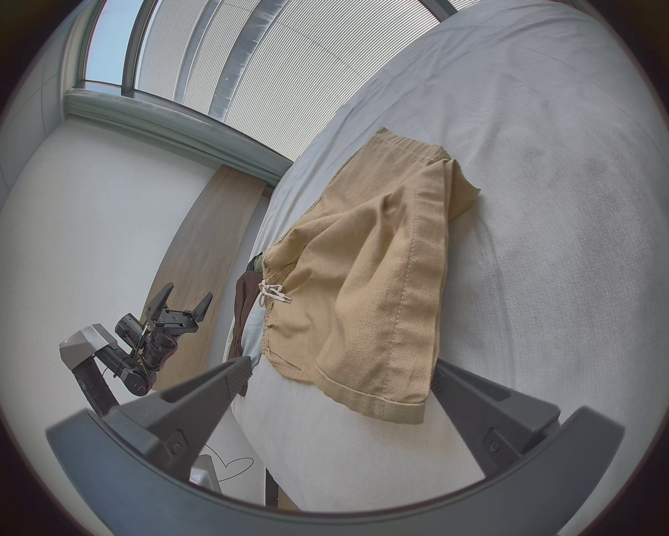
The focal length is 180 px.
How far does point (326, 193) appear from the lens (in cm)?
39.7

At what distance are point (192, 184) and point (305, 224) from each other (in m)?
1.301

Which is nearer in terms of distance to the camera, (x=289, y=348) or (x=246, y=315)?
(x=289, y=348)

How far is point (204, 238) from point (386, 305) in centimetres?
117.8

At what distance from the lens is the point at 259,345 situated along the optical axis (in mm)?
432

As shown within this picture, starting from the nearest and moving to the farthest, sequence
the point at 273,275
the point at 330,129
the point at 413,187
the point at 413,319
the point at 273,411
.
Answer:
the point at 413,319 → the point at 413,187 → the point at 273,411 → the point at 273,275 → the point at 330,129

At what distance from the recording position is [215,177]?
107.6cm

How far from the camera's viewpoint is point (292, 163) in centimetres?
117.9

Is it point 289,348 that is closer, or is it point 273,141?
point 289,348

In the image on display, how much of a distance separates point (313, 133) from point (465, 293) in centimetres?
134.7

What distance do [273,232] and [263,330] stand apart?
44.9 centimetres

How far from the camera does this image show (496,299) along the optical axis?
10.1 cm

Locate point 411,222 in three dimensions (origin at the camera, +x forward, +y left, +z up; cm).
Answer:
(10.3, -4.7, 2.9)

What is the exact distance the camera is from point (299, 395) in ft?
0.801

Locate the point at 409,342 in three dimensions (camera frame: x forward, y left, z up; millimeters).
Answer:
(81, -37, -36)

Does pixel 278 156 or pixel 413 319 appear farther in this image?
pixel 278 156

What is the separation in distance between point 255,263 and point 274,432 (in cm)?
48.0

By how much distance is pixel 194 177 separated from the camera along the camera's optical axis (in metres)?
1.020

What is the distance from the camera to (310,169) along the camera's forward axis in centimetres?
65.4

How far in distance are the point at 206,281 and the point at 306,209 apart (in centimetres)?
76.2

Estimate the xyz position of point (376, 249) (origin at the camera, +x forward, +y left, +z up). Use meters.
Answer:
(0.128, -0.031, 0.014)

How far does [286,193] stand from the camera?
810 mm

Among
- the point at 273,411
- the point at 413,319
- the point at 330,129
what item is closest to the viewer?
the point at 413,319
